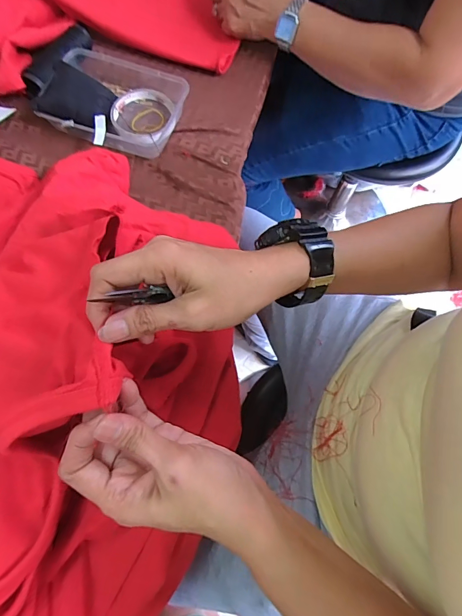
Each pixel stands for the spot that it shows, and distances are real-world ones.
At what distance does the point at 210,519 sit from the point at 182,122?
0.482 metres

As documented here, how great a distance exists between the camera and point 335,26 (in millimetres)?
479

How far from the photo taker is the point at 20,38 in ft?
1.638

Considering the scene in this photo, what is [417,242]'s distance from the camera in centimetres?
30.9

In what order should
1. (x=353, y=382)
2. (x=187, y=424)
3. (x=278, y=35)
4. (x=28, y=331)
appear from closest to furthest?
(x=28, y=331) < (x=187, y=424) < (x=353, y=382) < (x=278, y=35)

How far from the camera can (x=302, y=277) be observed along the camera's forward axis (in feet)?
0.887

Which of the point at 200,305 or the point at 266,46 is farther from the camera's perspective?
the point at 266,46

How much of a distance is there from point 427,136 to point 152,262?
64.2 centimetres

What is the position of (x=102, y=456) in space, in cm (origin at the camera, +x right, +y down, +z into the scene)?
(-8.3, 9.6, 24.0)

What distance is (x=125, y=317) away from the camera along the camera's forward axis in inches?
9.66

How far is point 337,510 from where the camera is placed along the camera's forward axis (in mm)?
395

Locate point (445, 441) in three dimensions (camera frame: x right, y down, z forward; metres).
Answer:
(0.144, 0.090, 0.249)

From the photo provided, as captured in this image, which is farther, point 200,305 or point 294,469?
point 294,469

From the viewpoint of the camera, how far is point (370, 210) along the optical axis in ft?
3.937

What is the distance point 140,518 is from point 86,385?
3.29 inches

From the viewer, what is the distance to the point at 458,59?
0.443m

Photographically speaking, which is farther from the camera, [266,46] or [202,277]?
[266,46]

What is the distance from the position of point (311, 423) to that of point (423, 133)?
0.542 meters

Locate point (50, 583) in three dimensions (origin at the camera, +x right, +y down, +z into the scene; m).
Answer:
(-0.141, 0.214, 0.289)

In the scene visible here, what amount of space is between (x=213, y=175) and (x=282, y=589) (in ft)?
1.419

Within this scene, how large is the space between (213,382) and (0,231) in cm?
28.2

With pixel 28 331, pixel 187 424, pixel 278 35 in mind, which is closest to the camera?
pixel 28 331

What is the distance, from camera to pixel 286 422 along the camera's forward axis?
19.91 inches
